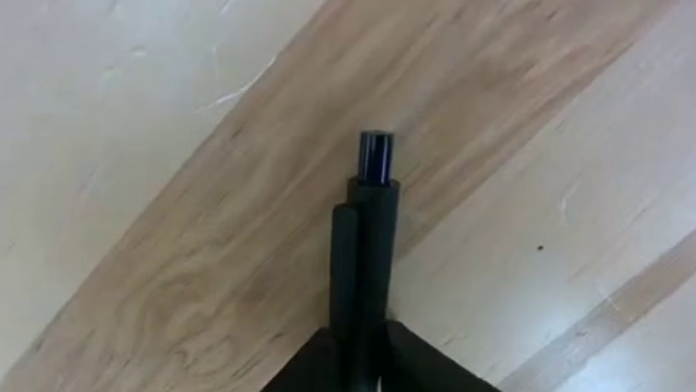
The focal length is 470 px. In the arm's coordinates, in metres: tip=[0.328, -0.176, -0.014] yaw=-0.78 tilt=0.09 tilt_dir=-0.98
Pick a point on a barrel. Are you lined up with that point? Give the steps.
Barrel: pixel (355, 339)
Going straight down, the gripper lands at: (357, 345)
Gap right in the image ≈ -0.002 m
Gap up in the image ≈ 0.008 m
Image right, in the arm's axes = (cos(yaw), sin(yaw)) = (cos(-0.78), sin(-0.78)) = (0.711, -0.703)
Image up, in the arm's axes = (-sin(yaw), cos(yaw)) = (0.703, 0.711)
Move = gap right × image right + gap up × image up = -0.002 × (0.711, -0.703) + 0.008 × (0.703, 0.711) = (0.004, 0.007) m
Target = tip + move = (0.328, -0.176) + (0.004, 0.007) = (0.332, -0.169) m
Length of the move = √(0.004² + 0.007²) = 0.008 m
Lined up (within 0.02 m)? 0.008 < 0.02, so yes
